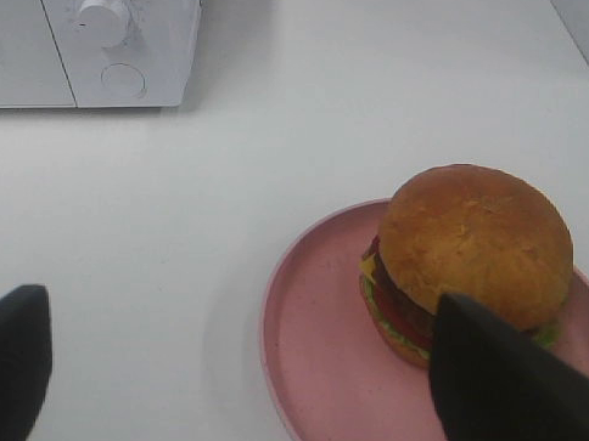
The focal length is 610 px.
How far should I advance the hand so its fingertips are level with the domed golden burger, in inches? Answer in a sentence. -> Counting only the direction the gripper points, the domed golden burger is ahead of the jaw tips by 6.4 inches.
Determine whether the domed golden burger is positioned to the right of the gripper in the frame. Yes or no? -> Yes.
